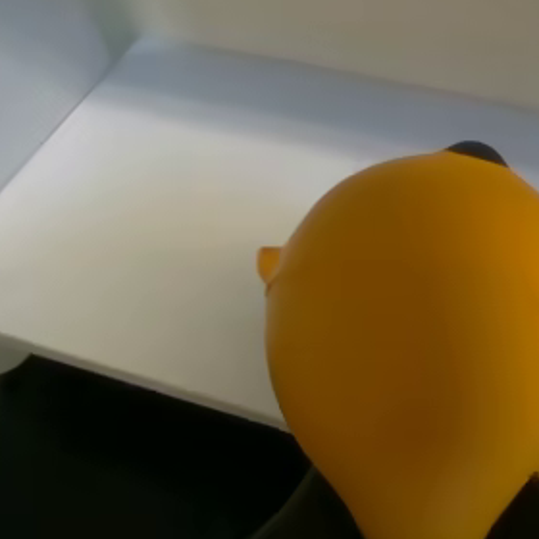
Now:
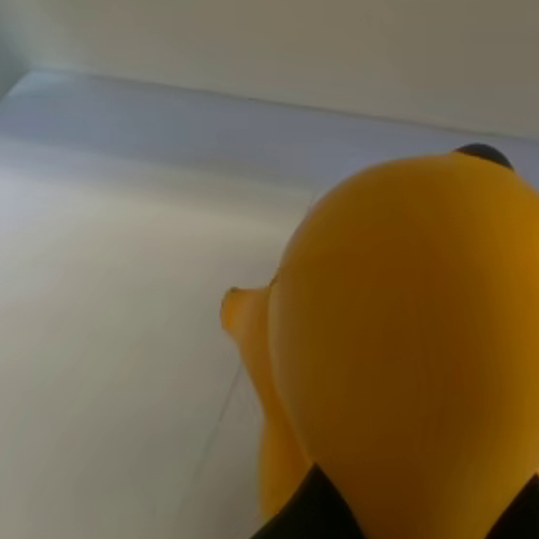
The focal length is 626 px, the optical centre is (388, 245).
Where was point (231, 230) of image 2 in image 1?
[308, 161]
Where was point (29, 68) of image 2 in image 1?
[143, 32]
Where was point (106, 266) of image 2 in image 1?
[215, 181]
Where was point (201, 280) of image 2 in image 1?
[286, 194]
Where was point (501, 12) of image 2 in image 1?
[519, 12]
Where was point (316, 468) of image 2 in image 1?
on the gripper
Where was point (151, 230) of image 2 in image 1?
[247, 158]
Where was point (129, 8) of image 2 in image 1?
out of view
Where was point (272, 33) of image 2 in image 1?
[345, 18]
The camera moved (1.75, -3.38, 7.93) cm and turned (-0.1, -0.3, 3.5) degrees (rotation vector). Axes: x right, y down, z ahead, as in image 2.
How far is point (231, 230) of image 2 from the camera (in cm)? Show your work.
In image 1: (308, 161)
Lens distortion: small
Without the rotation = (308, 161) rotated by (0.1, 0.3, -3.5) degrees = (306, 165)
Disparity in x = 306 − 231 = 75 px
Pixels from centre = 306 − 388 = -82 px
Depth = (focal length × move right − pixels from centre × move ahead) ÷ disparity = (626 × 1.75 − (-82) × 7.93) ÷ 75 = (1095.5 − (-650.26)) ÷ 75 = 1745.76 ÷ 75 = 23.3 cm
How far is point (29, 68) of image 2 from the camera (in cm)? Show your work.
In image 1: (143, 32)
Lens distortion: small
Without the rotation = (143, 32) rotated by (0.1, 0.3, -3.5) degrees = (134, 46)
Disparity in x = 134 − 29 = 105 px
Pixels from centre = 134 − 388 = -254 px
Depth = (focal length × move right − pixels from centre × move ahead) ÷ disparity = (626 × 1.75 − (-254) × 7.93) ÷ 105 = (1095.5 − (-2014.22)) ÷ 105 = 3109.72 ÷ 105 = 29.6 cm
